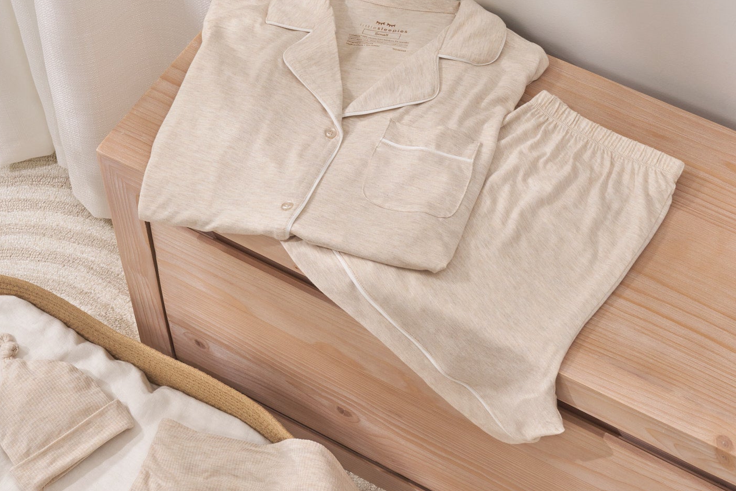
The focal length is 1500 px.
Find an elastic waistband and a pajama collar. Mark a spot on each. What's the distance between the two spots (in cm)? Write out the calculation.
Elastic waistband: pixel (604, 135), depth ≈ 152.0 cm
Pajama collar: pixel (405, 78), depth ≈ 151.7 cm
Difference across the image ≈ 21.1 cm
Depth difference = 152.0 - 151.7 = 0.3 cm
Straight-line distance = √(difference across the image² + depth difference²) = √(21.1² + 0.3²) = 21.1 cm
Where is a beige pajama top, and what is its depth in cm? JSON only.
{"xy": [339, 116], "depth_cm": 150.1}
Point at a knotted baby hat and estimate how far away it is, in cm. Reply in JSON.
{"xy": [51, 416], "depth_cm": 164.9}
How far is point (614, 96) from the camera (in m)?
1.587
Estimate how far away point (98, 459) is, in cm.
165.9
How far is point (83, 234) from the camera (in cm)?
201.0
